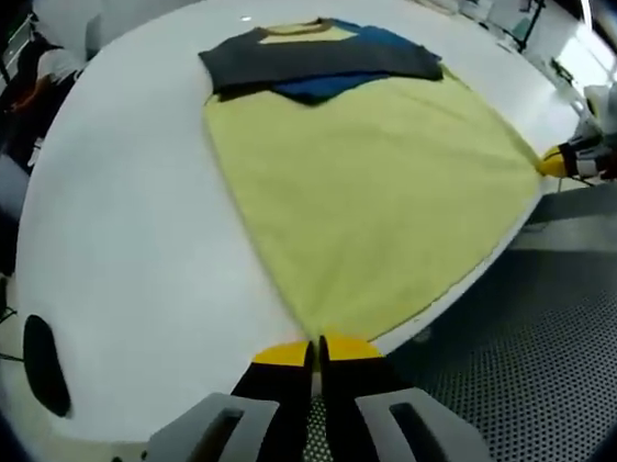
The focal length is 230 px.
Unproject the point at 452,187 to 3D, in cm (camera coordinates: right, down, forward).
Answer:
(12.0, -3.7, 16.6)

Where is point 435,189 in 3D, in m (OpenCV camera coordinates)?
(0.100, -0.033, 0.164)

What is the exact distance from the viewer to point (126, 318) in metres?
0.116

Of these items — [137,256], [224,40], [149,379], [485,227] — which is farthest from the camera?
[224,40]

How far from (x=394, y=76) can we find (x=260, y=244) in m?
0.254

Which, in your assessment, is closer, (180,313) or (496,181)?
(180,313)

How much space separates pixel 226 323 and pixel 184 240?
0.199ft

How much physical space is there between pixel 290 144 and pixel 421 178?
0.348ft

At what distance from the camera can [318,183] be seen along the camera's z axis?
0.158 m

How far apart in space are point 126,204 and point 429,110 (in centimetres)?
30.6

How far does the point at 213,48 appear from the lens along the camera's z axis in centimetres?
24.5

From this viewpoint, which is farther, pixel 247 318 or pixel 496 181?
pixel 496 181

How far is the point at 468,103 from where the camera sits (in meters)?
0.224

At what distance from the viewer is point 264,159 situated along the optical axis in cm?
16.5

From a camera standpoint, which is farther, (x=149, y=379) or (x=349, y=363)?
(x=149, y=379)

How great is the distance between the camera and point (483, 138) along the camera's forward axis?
0.197 meters

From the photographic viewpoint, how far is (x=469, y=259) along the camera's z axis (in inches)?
5.64

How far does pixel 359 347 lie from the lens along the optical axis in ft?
0.304

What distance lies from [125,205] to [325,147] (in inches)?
6.73

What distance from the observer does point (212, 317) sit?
123 mm

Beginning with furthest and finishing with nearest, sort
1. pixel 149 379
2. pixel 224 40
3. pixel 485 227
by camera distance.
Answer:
pixel 224 40
pixel 485 227
pixel 149 379

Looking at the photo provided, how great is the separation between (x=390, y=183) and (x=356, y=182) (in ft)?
0.087

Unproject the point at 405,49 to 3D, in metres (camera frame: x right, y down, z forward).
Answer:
(0.151, -0.286, 0.261)
